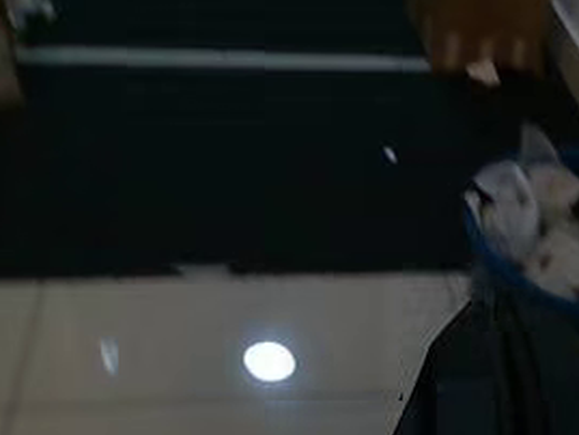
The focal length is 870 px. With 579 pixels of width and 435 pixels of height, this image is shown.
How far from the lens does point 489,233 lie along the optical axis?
92.3cm

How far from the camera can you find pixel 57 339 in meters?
1.133

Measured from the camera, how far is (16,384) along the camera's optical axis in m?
1.080

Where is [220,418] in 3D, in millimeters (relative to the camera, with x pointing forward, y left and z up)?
(1038, 76, -231)

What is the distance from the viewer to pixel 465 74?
1620 mm

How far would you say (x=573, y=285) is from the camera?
929 mm

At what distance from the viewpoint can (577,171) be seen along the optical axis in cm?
101.7

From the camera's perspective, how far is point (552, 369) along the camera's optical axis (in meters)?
0.081

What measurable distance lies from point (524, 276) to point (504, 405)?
2.812 feet

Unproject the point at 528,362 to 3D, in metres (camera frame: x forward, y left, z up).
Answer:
(0.082, -0.023, -0.014)

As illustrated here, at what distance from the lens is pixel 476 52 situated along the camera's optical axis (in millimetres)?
1633

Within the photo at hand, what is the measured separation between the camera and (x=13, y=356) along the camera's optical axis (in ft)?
3.647

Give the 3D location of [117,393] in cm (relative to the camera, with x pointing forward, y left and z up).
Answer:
(106.7, 19.6, -20.4)
